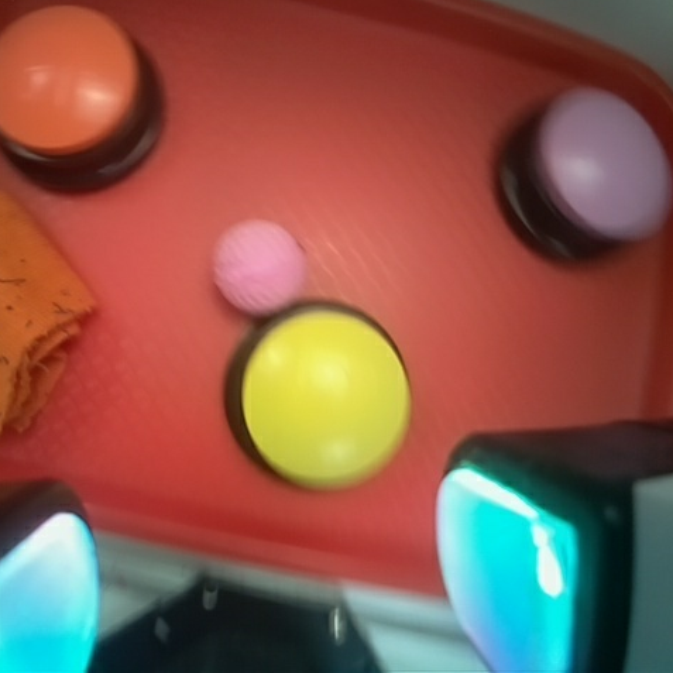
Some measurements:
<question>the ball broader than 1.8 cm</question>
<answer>Yes.</answer>
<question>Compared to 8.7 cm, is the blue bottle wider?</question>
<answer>Not in frame.</answer>
